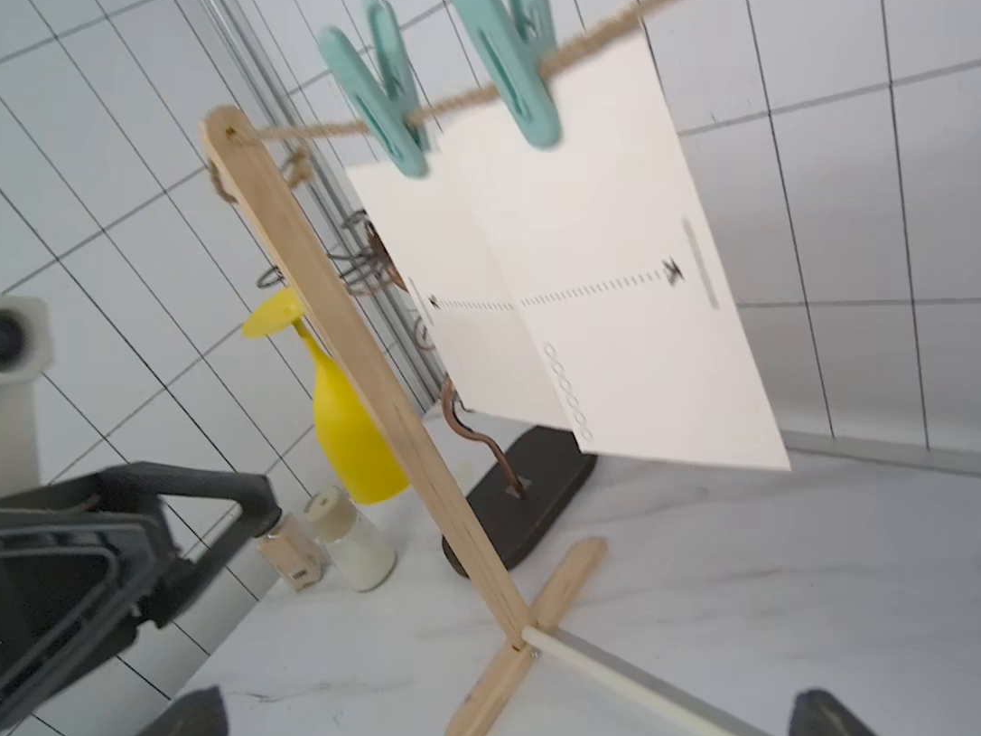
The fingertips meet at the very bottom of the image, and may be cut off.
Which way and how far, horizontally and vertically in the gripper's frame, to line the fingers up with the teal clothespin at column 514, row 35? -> 1 mm right, 92 mm up
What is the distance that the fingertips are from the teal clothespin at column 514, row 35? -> roughly 169 mm
